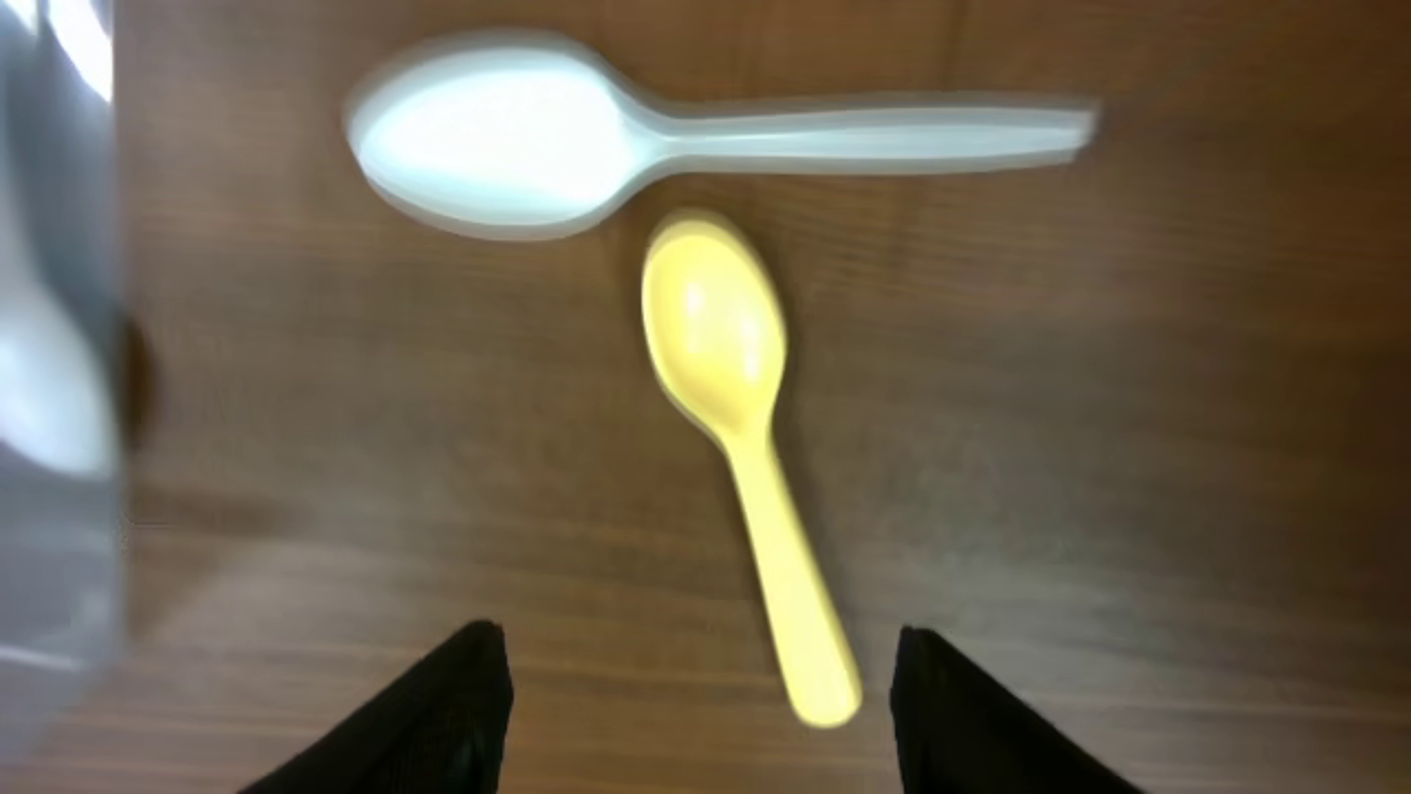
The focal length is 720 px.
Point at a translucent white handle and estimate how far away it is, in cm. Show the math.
Pixel: (878, 140)
Edge pixels: (671, 145), (1090, 134)
Span in the image = sqrt((1090 - 671)**2 + (145 - 134)**2) = 419 px
Physical span ~ 10.3 cm
Depth = focal length * physical span / span in the image = 720 * 10.3 / 419 = 17.7 cm
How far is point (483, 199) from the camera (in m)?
0.16
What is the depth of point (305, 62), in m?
0.16
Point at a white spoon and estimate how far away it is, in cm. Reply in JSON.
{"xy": [512, 140], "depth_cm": 16.0}
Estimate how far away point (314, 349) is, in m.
0.18
